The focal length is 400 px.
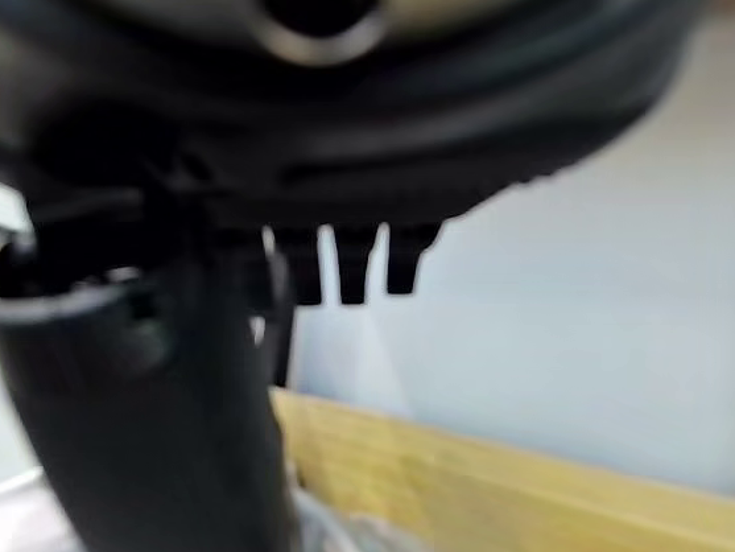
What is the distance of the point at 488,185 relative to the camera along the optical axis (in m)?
0.06

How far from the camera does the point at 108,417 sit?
0.05 metres

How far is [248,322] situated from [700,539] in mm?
198

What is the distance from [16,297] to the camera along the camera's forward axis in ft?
0.17

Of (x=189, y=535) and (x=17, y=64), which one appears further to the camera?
(x=189, y=535)

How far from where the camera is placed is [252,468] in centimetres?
7.0

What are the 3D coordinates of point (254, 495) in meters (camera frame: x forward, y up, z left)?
(0.072, -0.041, 0.021)

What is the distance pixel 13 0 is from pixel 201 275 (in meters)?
0.04

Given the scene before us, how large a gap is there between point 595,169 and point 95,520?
0.869 feet

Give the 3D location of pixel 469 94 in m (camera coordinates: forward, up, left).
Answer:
(0.049, 0.021, -0.012)

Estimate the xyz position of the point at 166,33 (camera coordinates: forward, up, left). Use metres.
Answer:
(0.042, 0.025, 0.021)

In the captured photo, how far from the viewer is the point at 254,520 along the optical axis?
7.4 cm

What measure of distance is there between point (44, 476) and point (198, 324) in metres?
0.03

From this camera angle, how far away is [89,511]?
0.06 m

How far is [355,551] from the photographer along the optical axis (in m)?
0.14

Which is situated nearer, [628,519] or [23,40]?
[23,40]

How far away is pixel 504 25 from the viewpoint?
1.75 inches

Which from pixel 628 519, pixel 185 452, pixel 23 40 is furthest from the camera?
pixel 628 519

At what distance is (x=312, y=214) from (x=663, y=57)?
0.05m

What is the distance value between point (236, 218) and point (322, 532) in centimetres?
13.4

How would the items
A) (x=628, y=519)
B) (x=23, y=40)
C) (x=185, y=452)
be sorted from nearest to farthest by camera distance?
(x=23, y=40) < (x=185, y=452) < (x=628, y=519)

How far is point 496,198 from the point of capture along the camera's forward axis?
0.856ft
